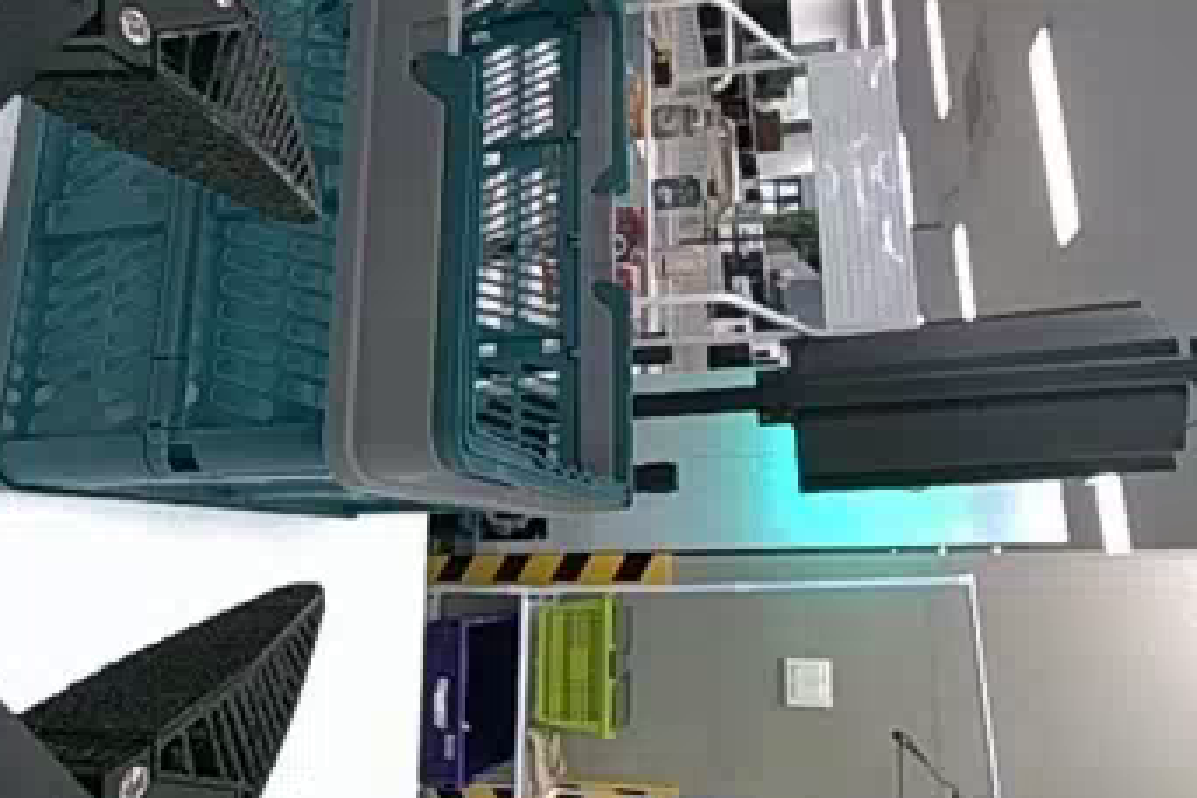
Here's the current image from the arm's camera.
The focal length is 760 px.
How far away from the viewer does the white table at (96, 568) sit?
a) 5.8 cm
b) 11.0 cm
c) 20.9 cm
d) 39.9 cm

d

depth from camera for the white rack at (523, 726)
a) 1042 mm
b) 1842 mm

b

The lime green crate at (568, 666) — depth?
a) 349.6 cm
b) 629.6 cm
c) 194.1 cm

c

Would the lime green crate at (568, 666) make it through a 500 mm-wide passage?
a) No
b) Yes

b

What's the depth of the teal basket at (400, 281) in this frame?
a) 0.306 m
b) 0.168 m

a

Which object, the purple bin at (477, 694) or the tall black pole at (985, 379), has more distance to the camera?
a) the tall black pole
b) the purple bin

b

